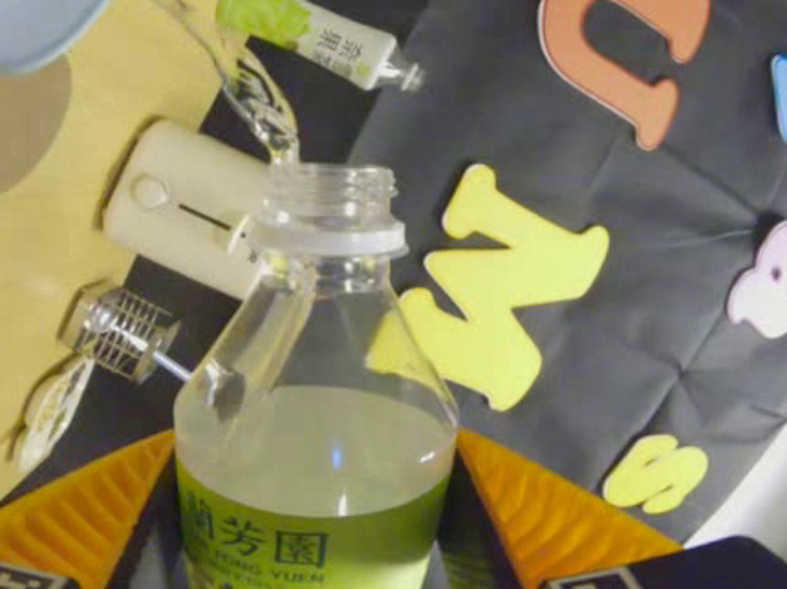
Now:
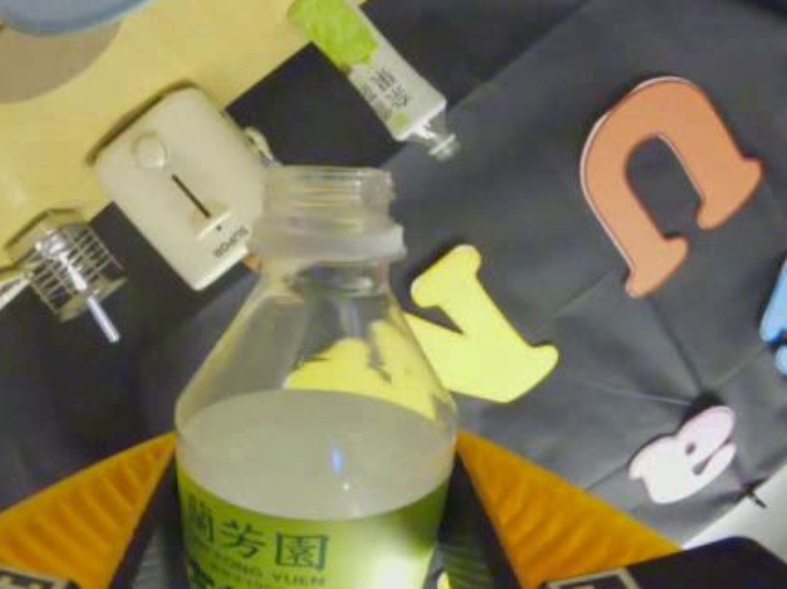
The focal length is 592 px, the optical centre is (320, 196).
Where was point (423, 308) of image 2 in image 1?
[460, 238]
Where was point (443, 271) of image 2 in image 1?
[466, 195]
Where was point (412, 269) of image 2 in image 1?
[434, 209]
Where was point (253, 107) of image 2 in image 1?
[224, 113]
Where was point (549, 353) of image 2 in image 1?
[599, 234]
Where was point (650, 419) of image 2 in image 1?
[723, 260]
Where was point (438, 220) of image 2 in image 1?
[437, 151]
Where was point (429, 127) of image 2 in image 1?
[390, 65]
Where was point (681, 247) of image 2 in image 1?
[670, 88]
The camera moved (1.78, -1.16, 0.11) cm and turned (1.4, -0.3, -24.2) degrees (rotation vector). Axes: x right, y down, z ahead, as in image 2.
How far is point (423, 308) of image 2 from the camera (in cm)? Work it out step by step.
In image 1: (460, 238)
Lens distortion: too large to triangulate
Depth ≈ 80.5 cm
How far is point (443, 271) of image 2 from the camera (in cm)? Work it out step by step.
In image 1: (466, 195)
Lens distortion: too large to triangulate
Depth ≈ 79.9 cm
